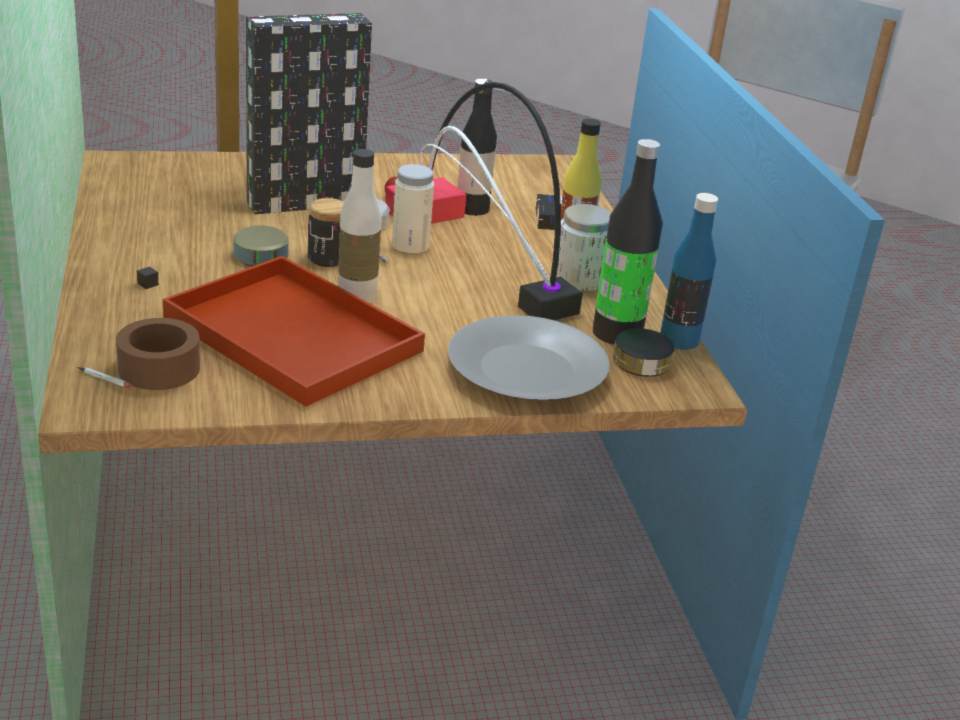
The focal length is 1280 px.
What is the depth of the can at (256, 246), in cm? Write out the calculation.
Real size ~ 8.1 cm
Edge pixels: (234, 246), (287, 246)
Apparent size = 287 - 234 = 53 px
Distance = focal length * real size / apparent size = 1280 * 8.1 / 53 = 195.6 cm
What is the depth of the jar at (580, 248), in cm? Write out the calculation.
Real size ~ 12.9 cm
Edge pixels: (574, 286), (588, 204)
Apparent size = sqrt((588 - 574)**2 + (286 - 204)**2) = 83 px
Distance = focal length * real size / apparent size = 1280 * 12.9 / 83 = 198.9 cm
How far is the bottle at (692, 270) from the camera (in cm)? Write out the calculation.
Real size ~ 23.6 cm
Edge pixels: (677, 348), (708, 194)
Apparent size = sqrt((708 - 677)**2 + (348 - 194)**2) = 157 px
Distance = focal length * real size / apparent size = 1280 * 23.6 / 157 = 192.4 cm
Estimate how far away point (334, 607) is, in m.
2.226
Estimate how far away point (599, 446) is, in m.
2.725
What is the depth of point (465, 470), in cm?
260.8
